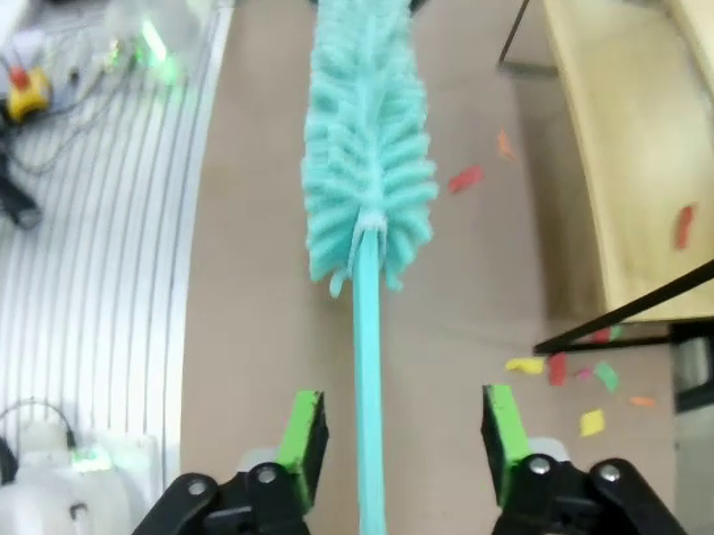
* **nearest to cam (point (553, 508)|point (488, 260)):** Point (553, 508).
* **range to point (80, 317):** 64.1 cm.
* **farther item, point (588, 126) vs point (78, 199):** Point (78, 199).
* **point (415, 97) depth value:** 25.0 cm.
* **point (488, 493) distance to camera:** 46.1 cm.
